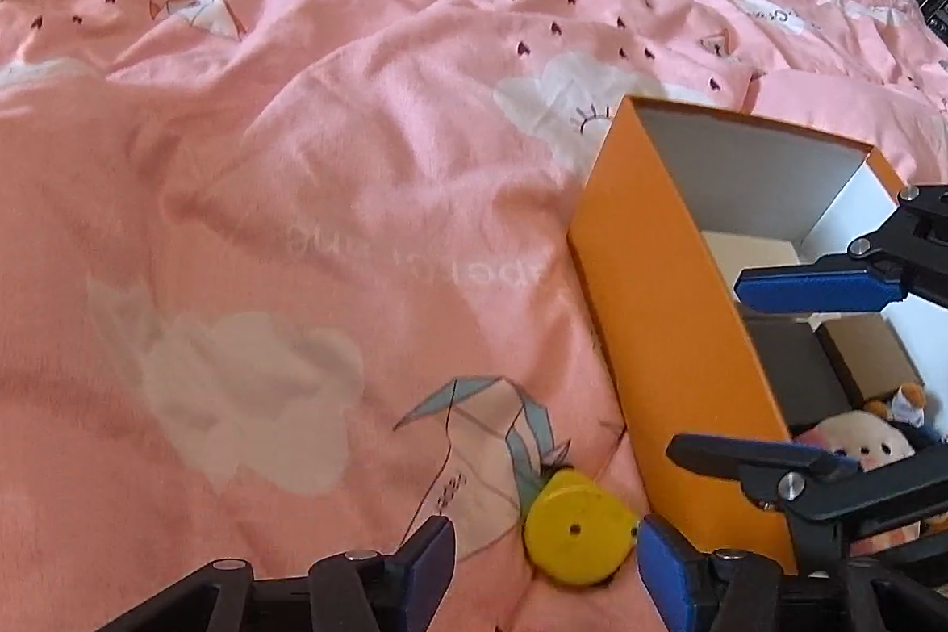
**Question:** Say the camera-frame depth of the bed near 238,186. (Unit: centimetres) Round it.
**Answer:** 29

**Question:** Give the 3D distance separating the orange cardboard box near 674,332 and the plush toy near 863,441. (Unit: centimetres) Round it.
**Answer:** 12

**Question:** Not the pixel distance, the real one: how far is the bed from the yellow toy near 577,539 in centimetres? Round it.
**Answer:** 26

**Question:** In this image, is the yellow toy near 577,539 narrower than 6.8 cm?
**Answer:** yes

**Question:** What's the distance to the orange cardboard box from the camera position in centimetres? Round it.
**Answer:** 28

